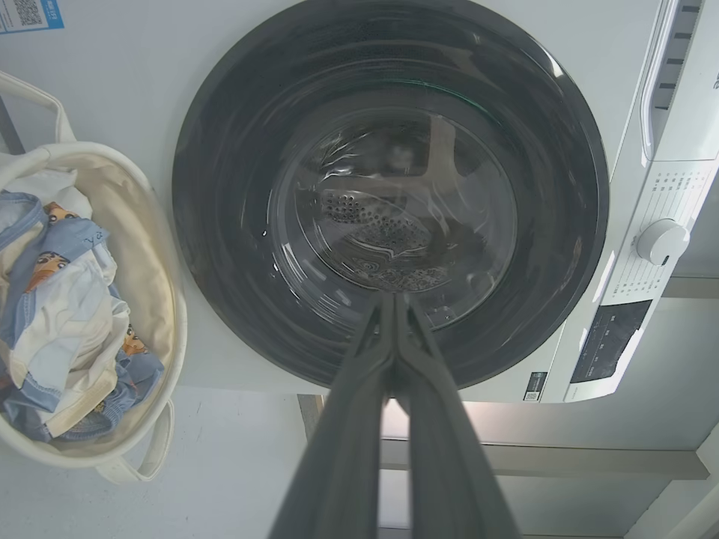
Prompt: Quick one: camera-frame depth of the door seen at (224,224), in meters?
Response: 0.447 meters.

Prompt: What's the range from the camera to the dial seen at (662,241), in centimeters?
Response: 40.1 centimeters.

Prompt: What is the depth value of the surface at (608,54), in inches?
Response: 12.1 inches.

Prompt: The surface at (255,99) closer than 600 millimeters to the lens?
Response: Yes.

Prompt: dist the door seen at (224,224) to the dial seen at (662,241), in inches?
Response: 20.4 inches.

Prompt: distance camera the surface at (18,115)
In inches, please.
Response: 17.5 inches.

